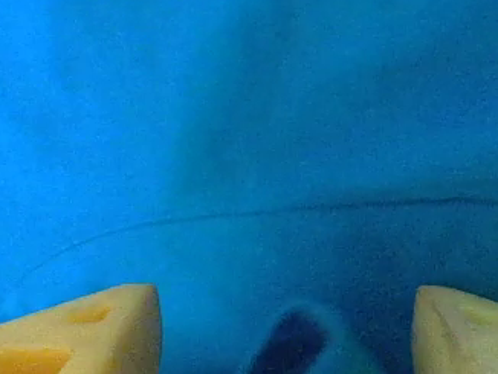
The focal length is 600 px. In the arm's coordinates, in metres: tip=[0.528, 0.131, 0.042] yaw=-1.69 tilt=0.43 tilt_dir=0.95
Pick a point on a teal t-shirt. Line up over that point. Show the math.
Teal t-shirt: at (251, 38)
Where the gripper would land: (323, 257)
Offset right in the image ≈ -0.014 m
Offset up in the image ≈ 0.040 m
Image right, in the arm's axes = (cos(yaw), sin(yaw)) = (cos(-1.69), sin(-1.69)) = (-0.119, -0.993)
Image up, in the arm's axes = (-sin(yaw), cos(yaw)) = (0.993, -0.119)
Move = offset right · image right + offset up · image up = -0.014 · (-0.119, -0.993) + 0.040 · (0.993, -0.119) = (0.041, 0.009) m
Goal = tip + move = (0.528, 0.131) + (0.041, 0.009) = (0.569, 0.140) m
Length of the move = √(0.041² + 0.009²) = 0.042 m
Lined up already (within 0.02 m)? 0.042 ≥ 0.02, so no
